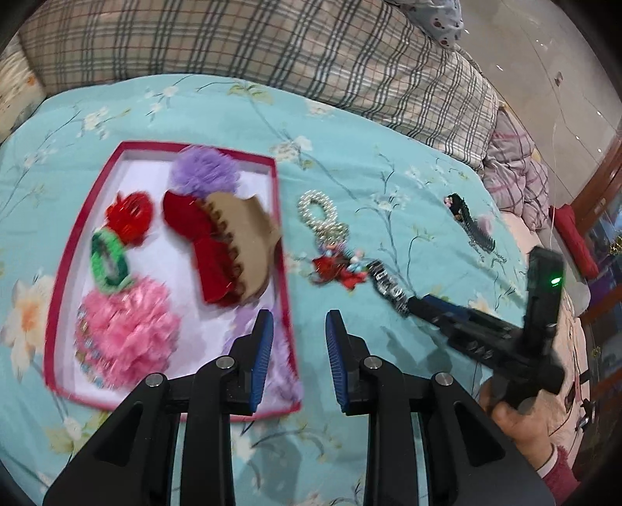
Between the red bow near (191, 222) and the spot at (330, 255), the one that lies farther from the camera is the spot at (330, 255).
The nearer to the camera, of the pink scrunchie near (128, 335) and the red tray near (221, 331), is the pink scrunchie.
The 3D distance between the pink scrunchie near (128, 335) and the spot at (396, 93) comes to 64 cm.
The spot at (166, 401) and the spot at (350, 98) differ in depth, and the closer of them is the spot at (166, 401).
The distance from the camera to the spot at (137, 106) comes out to 26 cm.
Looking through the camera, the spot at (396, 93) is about 44 cm away.
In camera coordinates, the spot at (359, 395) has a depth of 7 cm.
